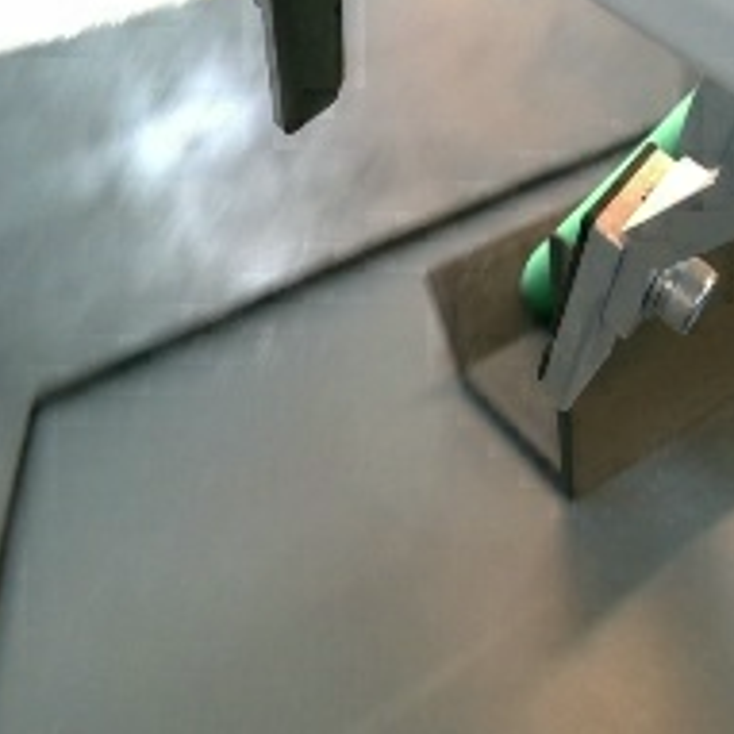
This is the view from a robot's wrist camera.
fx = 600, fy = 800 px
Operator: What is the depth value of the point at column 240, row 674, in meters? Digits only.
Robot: 0.195
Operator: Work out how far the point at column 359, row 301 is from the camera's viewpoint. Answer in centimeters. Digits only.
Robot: 37.2
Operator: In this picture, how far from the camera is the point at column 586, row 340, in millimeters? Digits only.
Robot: 111
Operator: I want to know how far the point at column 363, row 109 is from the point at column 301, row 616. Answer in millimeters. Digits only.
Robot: 308
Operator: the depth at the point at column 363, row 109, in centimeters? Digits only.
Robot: 43.5
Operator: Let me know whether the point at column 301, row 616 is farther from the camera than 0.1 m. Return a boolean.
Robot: true
